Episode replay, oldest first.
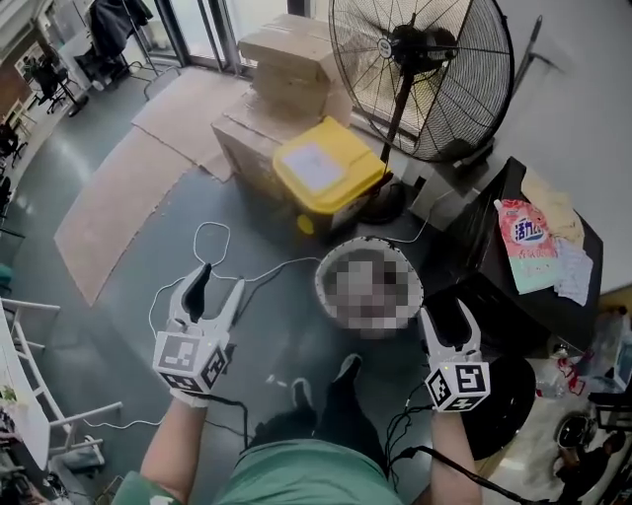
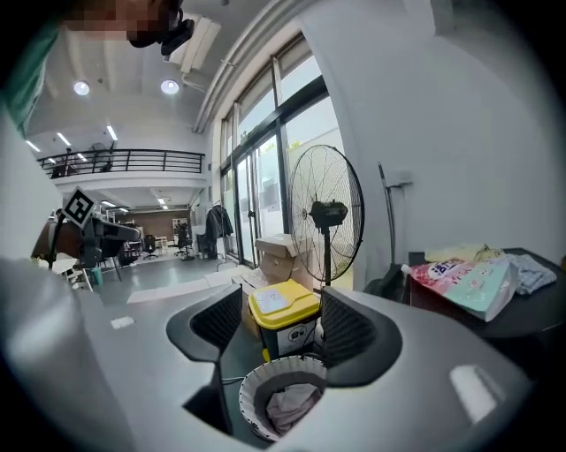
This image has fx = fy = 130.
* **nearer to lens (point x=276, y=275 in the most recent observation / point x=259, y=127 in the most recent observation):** point x=276, y=275 in the most recent observation
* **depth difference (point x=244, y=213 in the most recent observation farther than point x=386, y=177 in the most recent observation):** 6.7 ft
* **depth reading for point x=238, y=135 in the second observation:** 9.5 ft
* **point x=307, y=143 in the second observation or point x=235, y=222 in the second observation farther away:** point x=235, y=222 in the second observation
